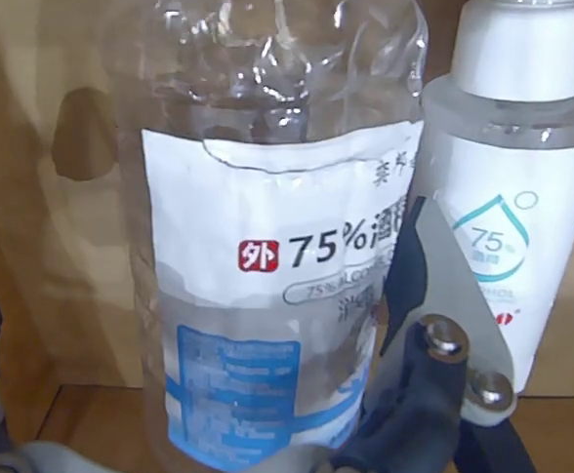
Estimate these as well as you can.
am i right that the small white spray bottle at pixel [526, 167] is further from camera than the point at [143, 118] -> yes
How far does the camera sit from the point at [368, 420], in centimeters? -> 8.0cm
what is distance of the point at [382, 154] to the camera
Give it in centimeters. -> 8.6cm
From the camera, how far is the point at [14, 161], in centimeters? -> 14.4cm
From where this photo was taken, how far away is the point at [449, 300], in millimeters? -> 102mm
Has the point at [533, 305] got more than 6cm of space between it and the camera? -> yes
